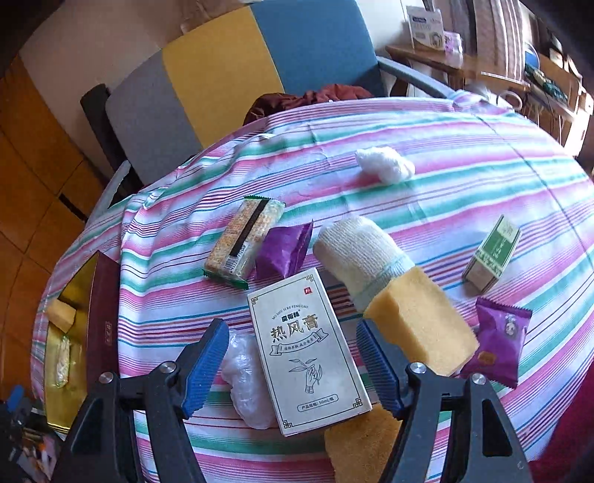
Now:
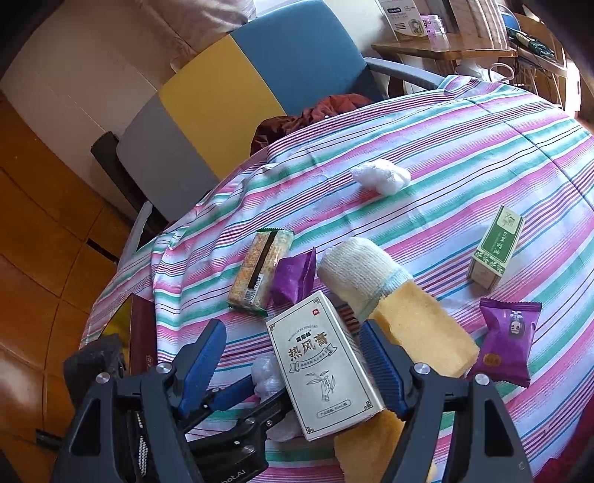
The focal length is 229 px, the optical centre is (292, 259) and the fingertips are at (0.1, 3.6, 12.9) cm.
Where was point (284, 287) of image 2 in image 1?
[275, 257]
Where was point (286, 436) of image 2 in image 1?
[260, 426]
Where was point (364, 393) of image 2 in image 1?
[353, 389]
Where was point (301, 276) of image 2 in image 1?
[295, 249]
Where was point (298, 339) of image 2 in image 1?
[284, 318]
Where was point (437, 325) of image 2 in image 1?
[444, 316]
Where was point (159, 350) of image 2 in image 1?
[120, 317]
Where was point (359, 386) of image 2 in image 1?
[350, 381]
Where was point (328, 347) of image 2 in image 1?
[318, 332]
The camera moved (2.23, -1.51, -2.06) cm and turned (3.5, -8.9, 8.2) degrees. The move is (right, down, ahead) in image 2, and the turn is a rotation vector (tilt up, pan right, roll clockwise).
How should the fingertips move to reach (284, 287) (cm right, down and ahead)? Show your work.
Match in image 1: (275, 257)
Lens distortion: small
Corrected for the turn = (275, 257) rotated by (-3.5, 8.9, -8.2) degrees = (311, 271)
Shift in x = 311 − 284 = 27 px
Pixels from centre = 311 − 292 = 19 px
Depth = (focal length × move right − pixels from centre × move ahead) / shift = (229 × 2.23 − 19 × (-2.06)) / 27 = (510.67 − (-39.14)) / 27 = 549.81 / 27 = 20.4 cm
Right of the camera = (x − centre x) × depth / focal length = (284 − 292) × 20.4 / 229 = -0.7 cm
Down from the camera = (y − centre y) × depth / focal length = (287 − 259) × 20.4 / 229 = 2.5 cm
From the fingertips = (right, down, depth) − fingertips = (-0.7, 2.5, 20.4) − (0.1, 3.6, 12.9) = (-0.8, -1.1, 7.5) cm
Would closing now pinch that exact spot? no
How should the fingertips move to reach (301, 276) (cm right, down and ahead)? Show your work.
Match in image 1: (295, 249)
Lens distortion: small
Corrected for the turn = (295, 249) rotated by (-3.5, 8.9, -8.2) degrees = (330, 260)
Shift in x = 330 − 301 = 29 px
Pixels from centre = 330 − 292 = 38 px
Depth = (focal length × move right − pixels from centre × move ahead) / shift = (229 × 2.23 − 38 × (-2.06)) / 29 = (510.67 − (-78.28)) / 29 = 588.95 / 29 = 20.3 cm
Right of the camera = (x − centre x) × depth / focal length = (301 − 292) × 20.3 / 229 = 0.8 cm
Down from the camera = (y − centre y) × depth / focal length = (276 − 259) × 20.3 / 229 = 1.5 cm
From the fingertips = (right, down, depth) − fingertips = (0.8, 1.5, 20.3) − (0.1, 3.6, 12.9) = (0.7, -2.1, 7.4) cm
Would closing now pinch that exact spot? no
